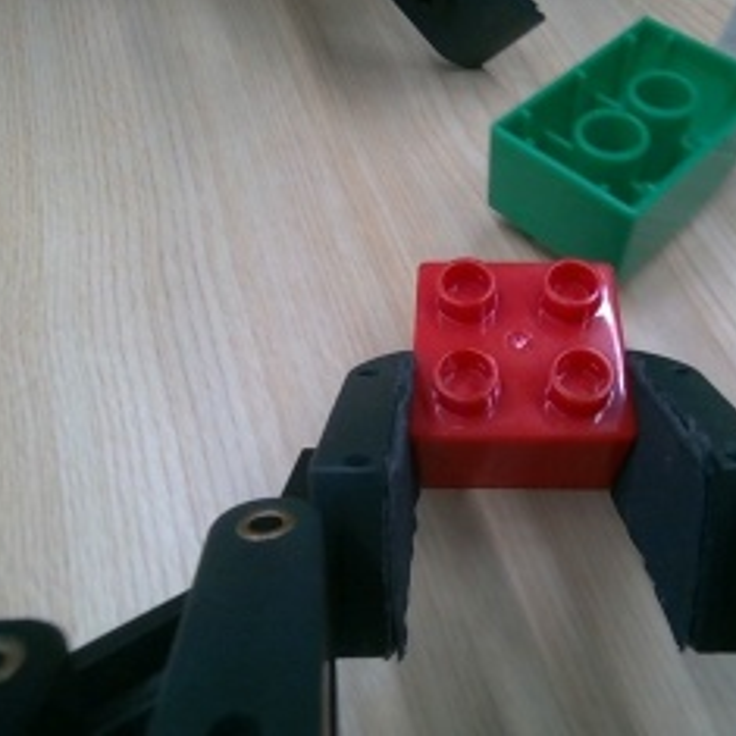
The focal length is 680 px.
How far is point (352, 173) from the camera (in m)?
0.147
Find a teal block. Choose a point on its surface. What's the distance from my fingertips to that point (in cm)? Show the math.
Where the fingertips would meet: pixel (516, 412), depth ≈ 11.2 cm
Teal block: pixel (618, 148), depth ≈ 12.4 cm
Ahead = object depth - fingertip depth = 12.4 - 11.2 = 1.2 cm
Right of the fingertips ≈ 2.0 cm
Down from the fingertips ≈ -4.7 cm
Total distance = √(ahead² + right² + down²) = √(1.2² + 2.0² + (-4.7)²) = 5.2 cm
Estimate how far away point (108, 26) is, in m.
0.177
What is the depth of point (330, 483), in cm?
6.9
